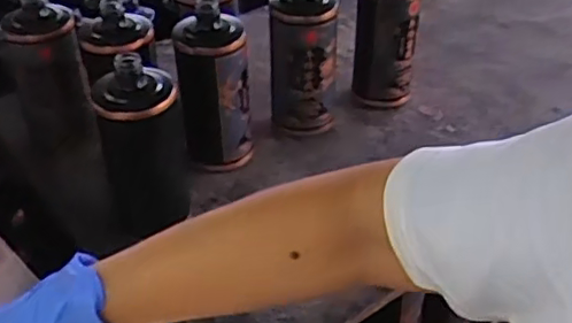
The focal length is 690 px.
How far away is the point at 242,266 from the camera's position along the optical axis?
1.251 ft

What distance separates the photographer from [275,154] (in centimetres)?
81.9

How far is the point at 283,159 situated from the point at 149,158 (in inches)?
6.36

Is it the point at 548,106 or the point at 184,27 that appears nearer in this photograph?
the point at 184,27

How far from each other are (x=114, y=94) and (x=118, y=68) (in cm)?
2.4

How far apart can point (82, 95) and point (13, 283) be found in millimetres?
302

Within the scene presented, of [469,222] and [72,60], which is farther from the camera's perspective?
[72,60]

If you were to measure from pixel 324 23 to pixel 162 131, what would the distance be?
0.694ft

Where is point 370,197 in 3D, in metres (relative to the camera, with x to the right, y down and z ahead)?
(0.046, 0.019, 0.376)

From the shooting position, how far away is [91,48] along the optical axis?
70.7 centimetres

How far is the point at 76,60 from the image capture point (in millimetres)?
771

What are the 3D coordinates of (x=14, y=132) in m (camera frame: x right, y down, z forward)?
(-0.354, -0.037, 0.888)

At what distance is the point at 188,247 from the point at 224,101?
36.4 cm

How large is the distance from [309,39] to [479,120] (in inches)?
10.59

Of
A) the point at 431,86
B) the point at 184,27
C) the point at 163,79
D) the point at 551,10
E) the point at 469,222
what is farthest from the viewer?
the point at 551,10

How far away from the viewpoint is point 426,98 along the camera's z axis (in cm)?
91.0

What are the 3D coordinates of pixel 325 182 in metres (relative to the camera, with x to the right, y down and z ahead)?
(0.022, 0.012, 0.390)

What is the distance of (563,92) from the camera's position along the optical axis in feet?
3.12

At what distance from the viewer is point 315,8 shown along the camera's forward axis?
0.75 meters

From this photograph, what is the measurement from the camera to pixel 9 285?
53.9 cm

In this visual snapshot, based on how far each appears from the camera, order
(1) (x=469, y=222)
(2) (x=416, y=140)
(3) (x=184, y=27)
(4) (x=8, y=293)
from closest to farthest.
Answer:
(1) (x=469, y=222) → (4) (x=8, y=293) → (3) (x=184, y=27) → (2) (x=416, y=140)

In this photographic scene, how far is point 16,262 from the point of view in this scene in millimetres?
547

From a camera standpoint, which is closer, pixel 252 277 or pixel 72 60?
pixel 252 277
